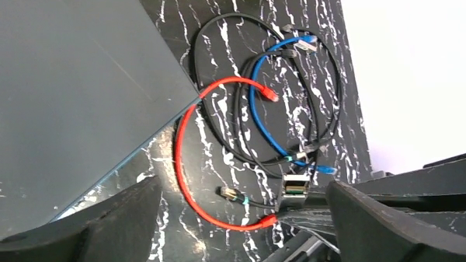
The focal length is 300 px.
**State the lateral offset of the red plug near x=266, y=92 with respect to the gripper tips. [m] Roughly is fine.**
0.03m to the right

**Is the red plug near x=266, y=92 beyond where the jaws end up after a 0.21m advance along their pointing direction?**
yes

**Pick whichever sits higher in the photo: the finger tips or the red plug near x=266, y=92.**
the red plug near x=266, y=92

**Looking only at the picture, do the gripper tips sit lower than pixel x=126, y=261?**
no

